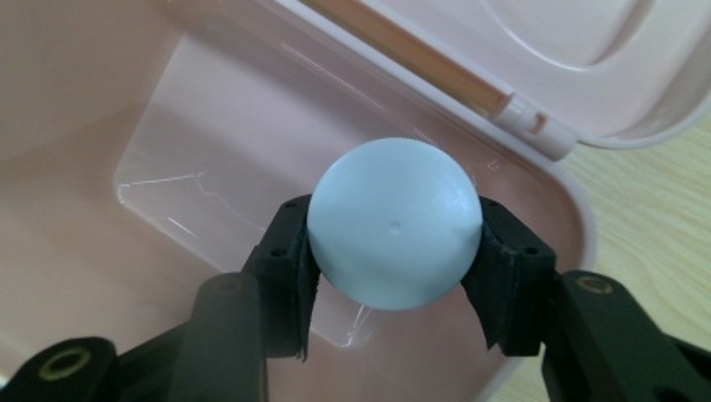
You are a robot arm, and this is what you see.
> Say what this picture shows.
A robot gripper is holding a pale blue, round object over an open pinkish plastic container.
> Can you tell me which is farther away, the surface at <299, 159> or the surface at <524, 123>?
the surface at <299, 159>
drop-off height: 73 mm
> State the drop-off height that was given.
73 mm
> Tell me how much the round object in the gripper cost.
Can't tell from the photo.
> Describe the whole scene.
A black two-fingered gripper holds a pale blue, round object in the middle of the view. Below it is an open, pale pinkish plastic container with a hinged lid and a clear plastic piece inside. A light wood-grain surface shows on the right.
